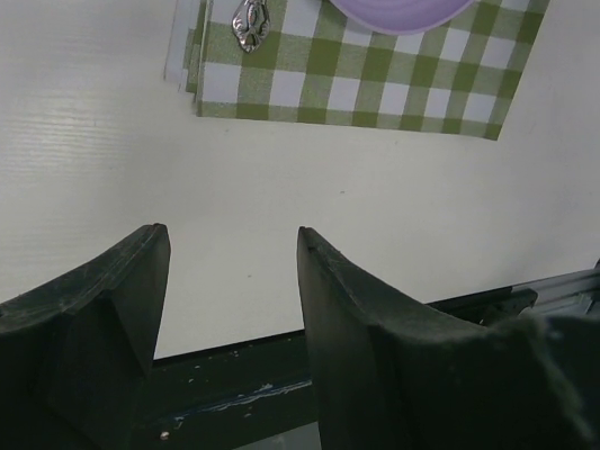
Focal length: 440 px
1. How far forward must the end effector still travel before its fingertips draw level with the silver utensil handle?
About 7 inches
